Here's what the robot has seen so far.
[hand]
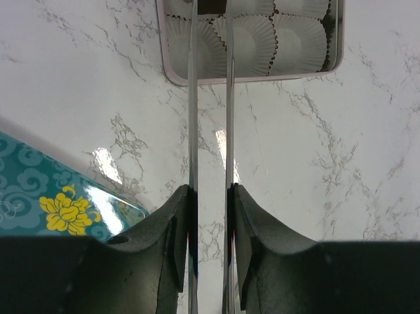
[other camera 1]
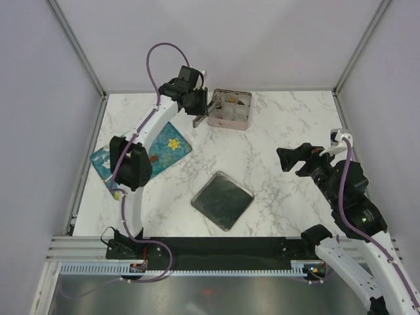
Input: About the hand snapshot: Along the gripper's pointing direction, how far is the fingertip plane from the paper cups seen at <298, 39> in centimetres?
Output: 21.2 cm.
